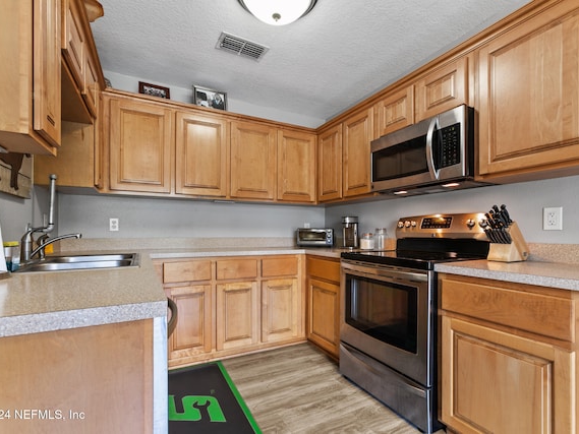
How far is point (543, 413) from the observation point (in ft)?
3.74

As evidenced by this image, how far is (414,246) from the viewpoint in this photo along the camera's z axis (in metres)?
2.32

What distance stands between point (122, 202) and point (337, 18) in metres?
2.22

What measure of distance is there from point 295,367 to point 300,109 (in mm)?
2515

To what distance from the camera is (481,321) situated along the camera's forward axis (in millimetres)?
1345

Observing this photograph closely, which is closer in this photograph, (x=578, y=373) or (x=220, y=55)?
(x=578, y=373)

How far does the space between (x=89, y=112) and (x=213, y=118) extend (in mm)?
999

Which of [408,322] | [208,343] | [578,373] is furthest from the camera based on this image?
[208,343]

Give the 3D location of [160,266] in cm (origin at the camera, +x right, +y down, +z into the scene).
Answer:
(-95, 37, 228)

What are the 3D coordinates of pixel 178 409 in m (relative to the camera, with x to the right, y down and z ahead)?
(-0.65, 1.12, 1.81)

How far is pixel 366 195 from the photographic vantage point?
252 centimetres

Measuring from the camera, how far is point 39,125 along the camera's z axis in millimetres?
920

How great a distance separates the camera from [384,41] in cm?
210

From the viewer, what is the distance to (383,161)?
227 centimetres

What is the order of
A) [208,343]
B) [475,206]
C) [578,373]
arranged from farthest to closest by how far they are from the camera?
[208,343] → [475,206] → [578,373]

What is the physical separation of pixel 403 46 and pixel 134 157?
2186 mm

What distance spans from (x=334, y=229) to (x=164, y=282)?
185cm

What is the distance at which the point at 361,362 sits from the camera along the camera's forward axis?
6.49 ft

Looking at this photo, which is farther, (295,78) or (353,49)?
(295,78)

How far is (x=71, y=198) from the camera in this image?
254 cm

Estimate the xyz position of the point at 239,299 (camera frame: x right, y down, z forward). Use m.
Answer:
(-0.41, 0.68, 2.54)

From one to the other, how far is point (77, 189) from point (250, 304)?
157cm

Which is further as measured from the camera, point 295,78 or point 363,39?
point 295,78
